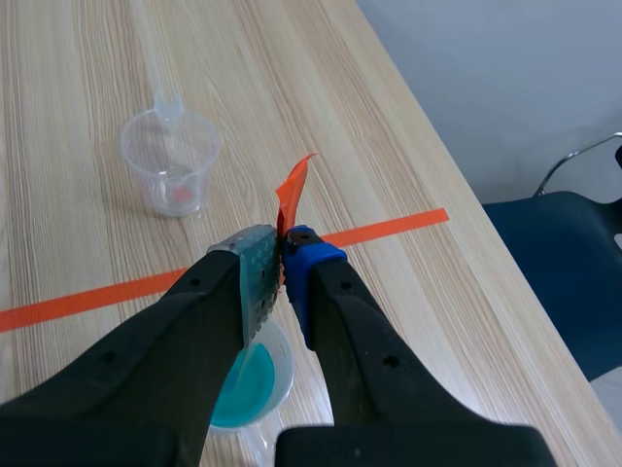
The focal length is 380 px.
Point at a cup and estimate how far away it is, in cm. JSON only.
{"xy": [169, 145], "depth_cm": 46.8}
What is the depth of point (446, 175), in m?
0.547
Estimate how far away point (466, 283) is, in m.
0.471
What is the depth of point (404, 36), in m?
0.869
